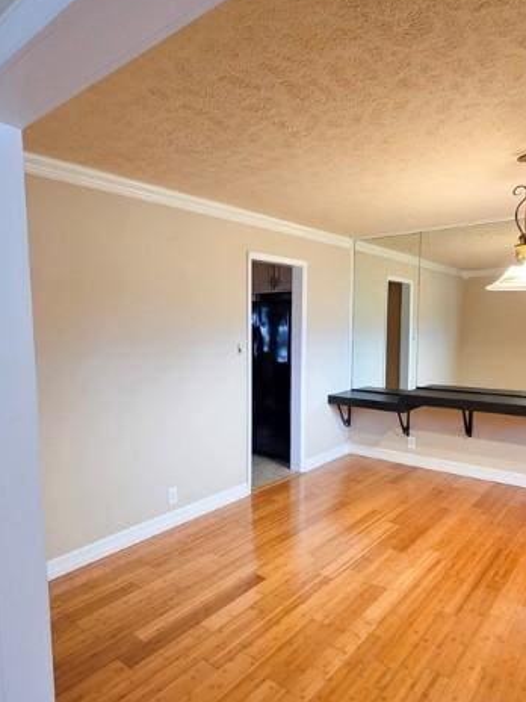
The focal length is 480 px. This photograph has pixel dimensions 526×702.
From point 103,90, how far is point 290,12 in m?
0.82

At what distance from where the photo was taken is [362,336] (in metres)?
5.37

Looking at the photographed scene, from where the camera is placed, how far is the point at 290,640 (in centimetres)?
222

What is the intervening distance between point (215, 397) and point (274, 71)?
8.01ft

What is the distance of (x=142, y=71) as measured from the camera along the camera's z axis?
1750 mm

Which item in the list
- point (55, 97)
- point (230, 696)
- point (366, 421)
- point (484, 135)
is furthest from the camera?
point (366, 421)

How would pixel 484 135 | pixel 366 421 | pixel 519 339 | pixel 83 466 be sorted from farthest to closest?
pixel 366 421 → pixel 519 339 → pixel 83 466 → pixel 484 135

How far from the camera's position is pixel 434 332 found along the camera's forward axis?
193 inches

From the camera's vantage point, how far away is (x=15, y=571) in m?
1.20

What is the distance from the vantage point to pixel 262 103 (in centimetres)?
204

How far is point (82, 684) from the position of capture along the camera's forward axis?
6.33ft

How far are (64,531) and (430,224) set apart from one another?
12.6ft

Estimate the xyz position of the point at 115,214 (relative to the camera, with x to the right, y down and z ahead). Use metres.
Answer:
(-0.94, -0.85, 2.99)

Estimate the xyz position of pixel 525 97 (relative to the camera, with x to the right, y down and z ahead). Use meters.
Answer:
(1.05, -1.02, 2.03)

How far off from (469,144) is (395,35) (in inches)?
43.0

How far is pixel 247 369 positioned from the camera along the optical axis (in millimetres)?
4030

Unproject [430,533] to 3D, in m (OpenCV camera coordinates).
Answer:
(1.17, 1.30, 3.41)

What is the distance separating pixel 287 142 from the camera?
2.46m

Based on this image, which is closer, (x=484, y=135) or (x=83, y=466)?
(x=484, y=135)

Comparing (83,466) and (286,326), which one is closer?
(83,466)

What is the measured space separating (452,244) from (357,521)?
8.93 feet

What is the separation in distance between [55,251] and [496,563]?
3.26m

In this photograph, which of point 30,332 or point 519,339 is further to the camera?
point 519,339
